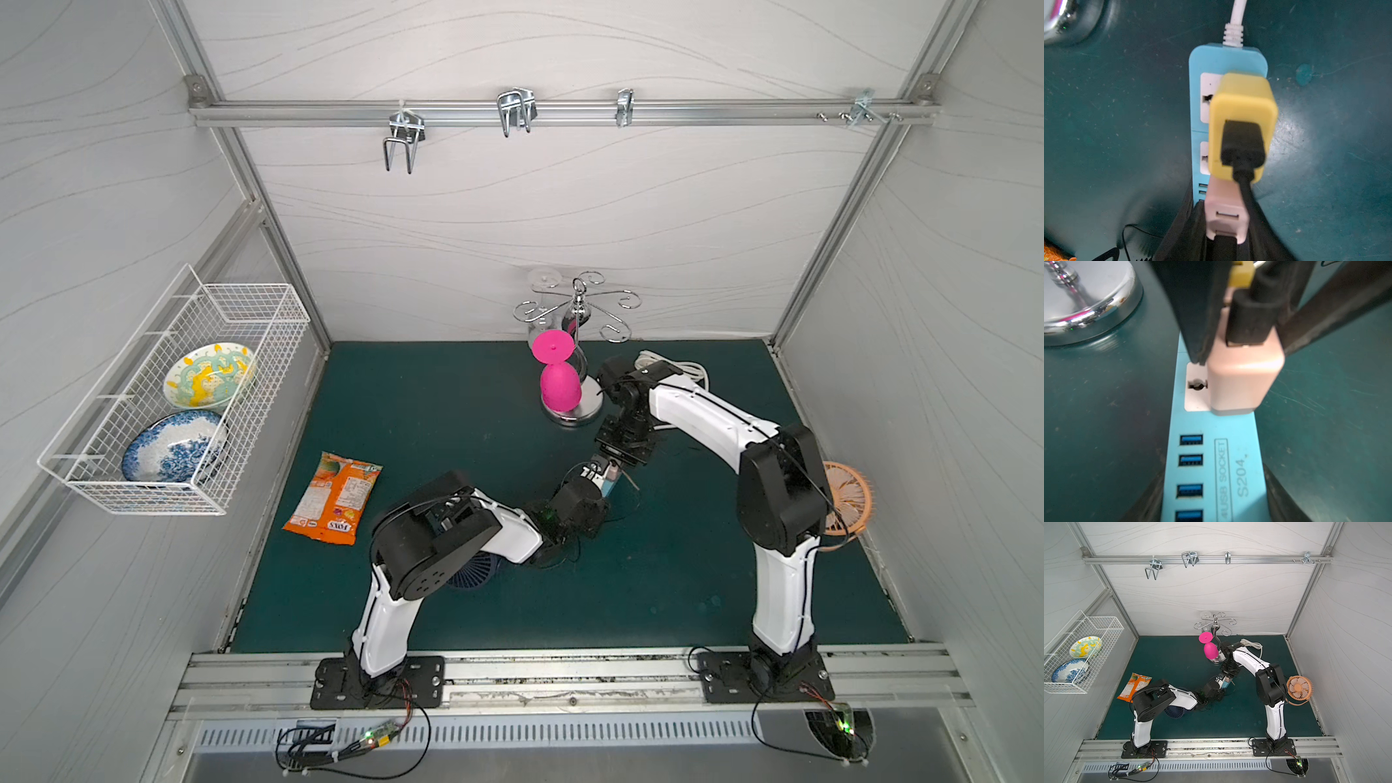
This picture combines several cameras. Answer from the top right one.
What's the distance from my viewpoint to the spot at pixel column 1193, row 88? I'd estimate 3.5 in.
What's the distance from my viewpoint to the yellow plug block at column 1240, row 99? I'd estimate 2.4 in.
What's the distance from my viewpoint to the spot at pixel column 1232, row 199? I'd estimate 3.1 in.
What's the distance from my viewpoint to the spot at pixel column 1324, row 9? I'd estimate 3.8 in.
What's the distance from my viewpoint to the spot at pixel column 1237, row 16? I'd estimate 3.3 in.
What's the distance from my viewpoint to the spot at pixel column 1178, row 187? I'd estimate 7.9 in.
